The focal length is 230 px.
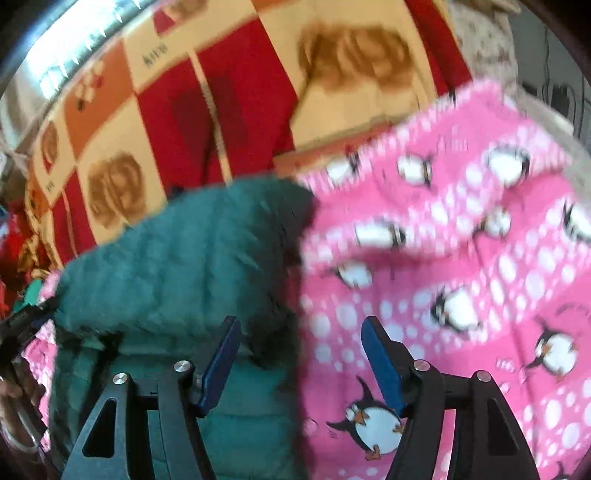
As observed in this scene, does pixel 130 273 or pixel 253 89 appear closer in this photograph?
pixel 130 273

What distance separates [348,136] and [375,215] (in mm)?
134

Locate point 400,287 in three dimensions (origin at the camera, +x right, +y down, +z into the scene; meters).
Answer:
(0.094, 0.023, 0.195)

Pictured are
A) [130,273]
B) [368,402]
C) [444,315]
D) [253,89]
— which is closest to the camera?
[368,402]

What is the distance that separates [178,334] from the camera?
15.8cm

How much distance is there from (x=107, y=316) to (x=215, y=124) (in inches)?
11.79

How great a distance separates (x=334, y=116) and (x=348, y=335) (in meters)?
0.285

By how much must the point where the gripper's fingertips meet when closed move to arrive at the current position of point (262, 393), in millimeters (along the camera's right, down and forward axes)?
(-24, 50, 2)

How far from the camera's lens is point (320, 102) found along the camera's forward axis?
0.270 meters

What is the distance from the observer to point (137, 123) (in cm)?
27.9

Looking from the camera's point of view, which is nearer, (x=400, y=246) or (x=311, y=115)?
(x=400, y=246)

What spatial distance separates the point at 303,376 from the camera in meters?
0.151

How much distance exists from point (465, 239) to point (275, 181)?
0.210 metres

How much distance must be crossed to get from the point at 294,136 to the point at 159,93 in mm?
263

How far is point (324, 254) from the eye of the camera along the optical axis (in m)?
0.222

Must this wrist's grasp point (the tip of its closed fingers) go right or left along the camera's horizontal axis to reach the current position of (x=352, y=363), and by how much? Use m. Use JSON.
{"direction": "right", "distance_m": 0.040}

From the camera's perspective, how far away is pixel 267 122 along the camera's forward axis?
28.3 centimetres

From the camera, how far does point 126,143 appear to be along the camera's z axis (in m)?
0.294

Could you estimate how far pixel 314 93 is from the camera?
0.875 feet

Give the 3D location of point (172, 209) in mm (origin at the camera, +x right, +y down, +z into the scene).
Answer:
(-146, -61, 232)

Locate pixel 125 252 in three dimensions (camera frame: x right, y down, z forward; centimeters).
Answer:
(-19.3, -1.1, 20.2)

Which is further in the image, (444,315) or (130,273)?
(130,273)

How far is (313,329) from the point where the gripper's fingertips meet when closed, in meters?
0.054

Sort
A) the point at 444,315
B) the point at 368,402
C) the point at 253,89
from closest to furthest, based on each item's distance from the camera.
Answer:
the point at 368,402, the point at 444,315, the point at 253,89

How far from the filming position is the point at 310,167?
301 mm

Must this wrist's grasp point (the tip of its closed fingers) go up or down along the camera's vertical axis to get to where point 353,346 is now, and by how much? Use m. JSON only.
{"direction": "down", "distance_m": 0.029}

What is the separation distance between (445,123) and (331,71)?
0.187 metres
